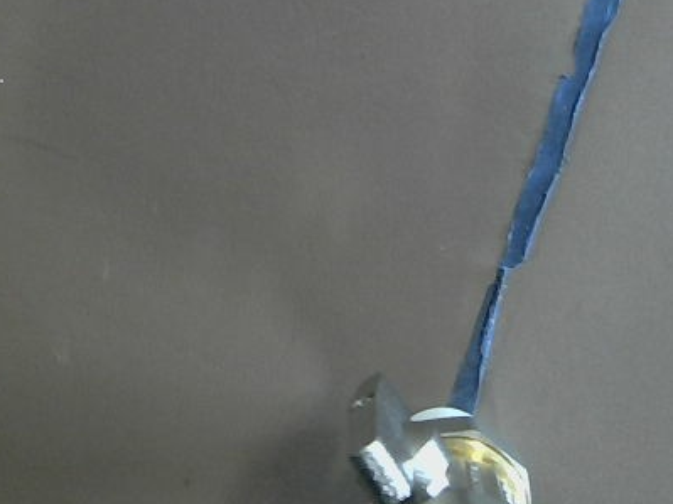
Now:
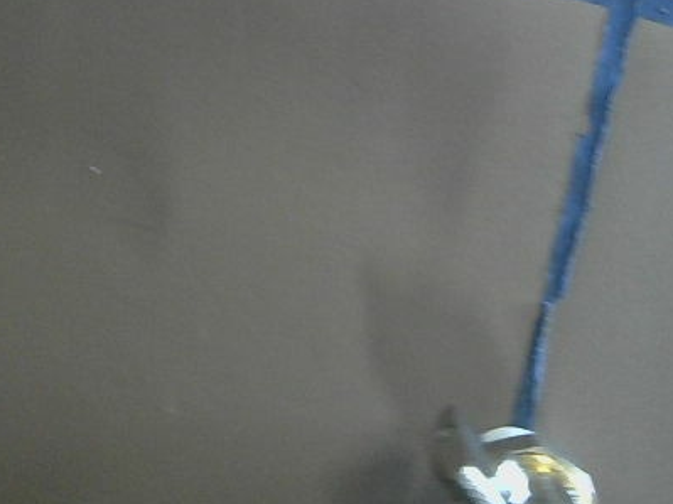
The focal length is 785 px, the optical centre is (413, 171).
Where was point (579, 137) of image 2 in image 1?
[561, 80]
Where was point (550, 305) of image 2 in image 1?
[508, 271]
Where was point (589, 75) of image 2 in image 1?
[579, 7]
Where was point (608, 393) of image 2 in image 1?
[570, 378]
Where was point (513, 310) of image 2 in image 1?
[468, 273]
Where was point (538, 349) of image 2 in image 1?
[494, 320]
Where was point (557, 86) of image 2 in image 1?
[540, 19]
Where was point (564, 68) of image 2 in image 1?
out of view
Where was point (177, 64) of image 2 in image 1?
out of view
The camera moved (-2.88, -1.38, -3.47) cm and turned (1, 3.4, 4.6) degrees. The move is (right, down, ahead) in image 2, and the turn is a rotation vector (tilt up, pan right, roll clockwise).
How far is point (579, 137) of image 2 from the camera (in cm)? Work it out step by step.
Same point in image 1: (561, 80)
Lens distortion: small
With the camera's turn undone = (561, 80) rotated by (-1, -3.4, -4.6) degrees = (506, 85)
Shift in x = 506 - 579 = -73 px
Pixels from centre = 506 - 413 = 93 px
Depth = (focal length * move right - pixels from centre * move ahead) / shift = (785 * (-2.88) - 93 * (-3.47)) / (-73) = (-2260.8 - (-322.71)) / (-73) = -1938.09 / (-73) = 26.5 cm
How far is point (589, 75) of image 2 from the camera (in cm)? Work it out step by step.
Same point in image 1: (579, 7)
Lens distortion: small
With the camera's turn undone = (579, 7) rotated by (-1, -3.4, -4.6) degrees = (518, 12)
Shift in x = 518 - 589 = -71 px
Pixels from centre = 518 - 413 = 105 px
Depth = (focal length * move right - pixels from centre * move ahead) / shift = (785 * (-2.88) - 105 * (-3.47)) / (-71) = (-2260.8 - (-364.35)) / (-71) = -1896.45 / (-71) = 26.7 cm
